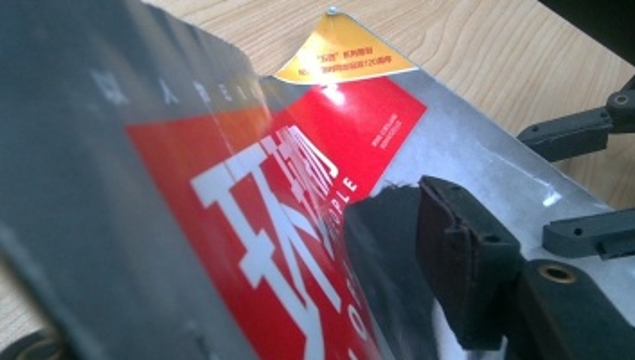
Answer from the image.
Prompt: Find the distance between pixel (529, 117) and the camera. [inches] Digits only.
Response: 9.0

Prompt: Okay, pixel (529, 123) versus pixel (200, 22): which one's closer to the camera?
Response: pixel (200, 22)

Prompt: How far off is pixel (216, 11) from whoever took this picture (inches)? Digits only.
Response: 7.8

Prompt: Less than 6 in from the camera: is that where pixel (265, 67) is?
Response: no

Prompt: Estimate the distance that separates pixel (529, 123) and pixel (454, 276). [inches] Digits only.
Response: 7.1

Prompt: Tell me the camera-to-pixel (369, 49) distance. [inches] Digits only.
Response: 7.4

